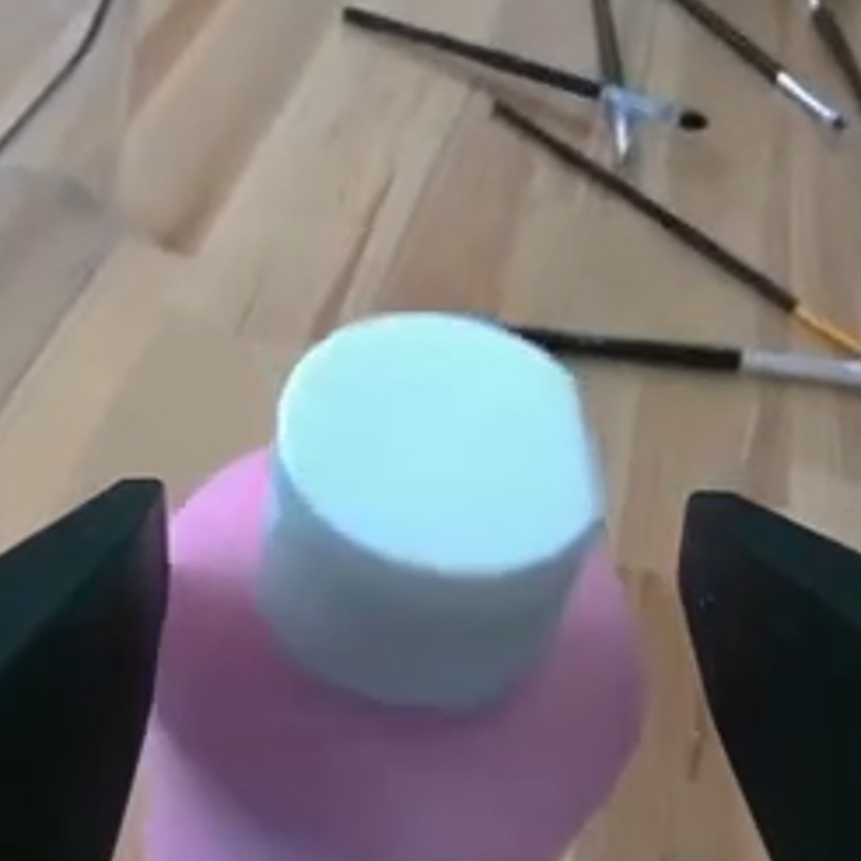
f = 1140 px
Determine whether the white cap seen at (432, 533) is narrower than 0.038 m.
=> yes
what is distance of the pink bottle to the camera
=> 0.10 m.
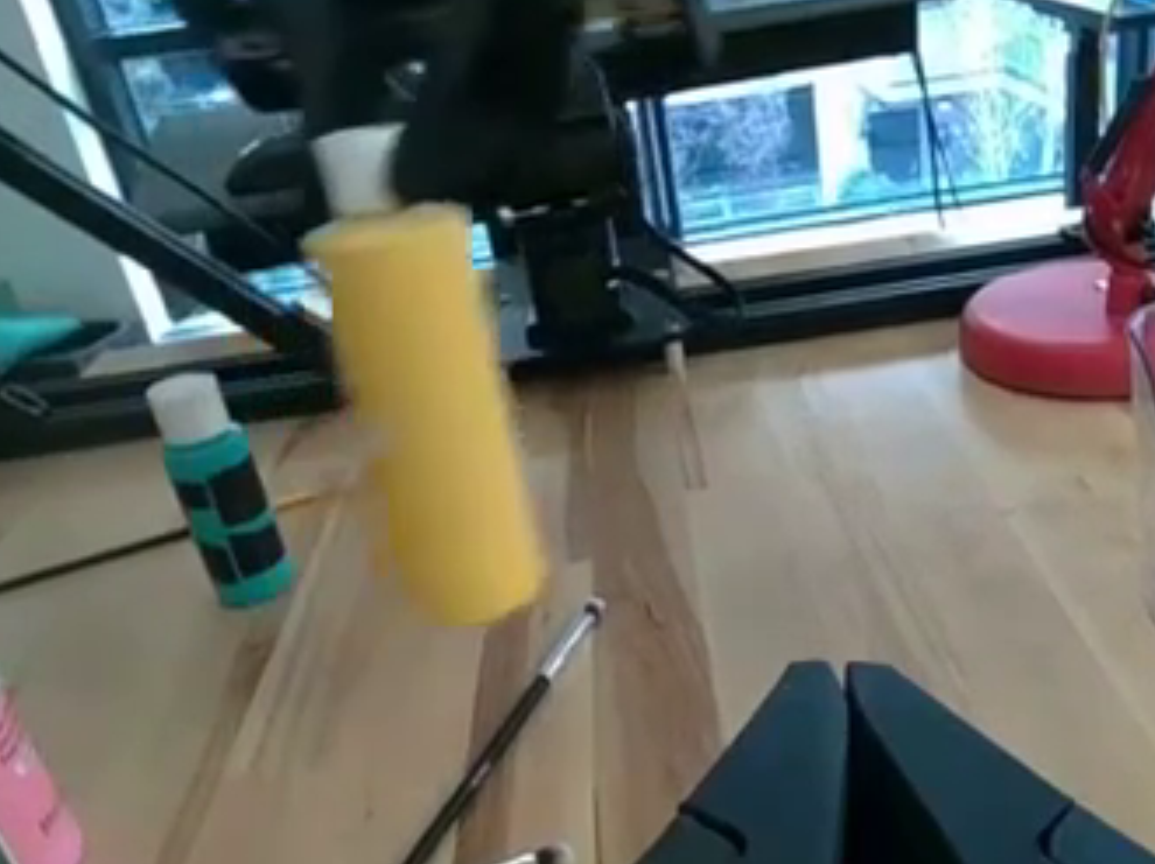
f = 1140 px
Determine whether the yellow bottle seen at (418, 334) is narrower than 0.1 m.
=> yes
what is distance of the yellow bottle seen at (418, 334) to the camera
=> 0.35 m.
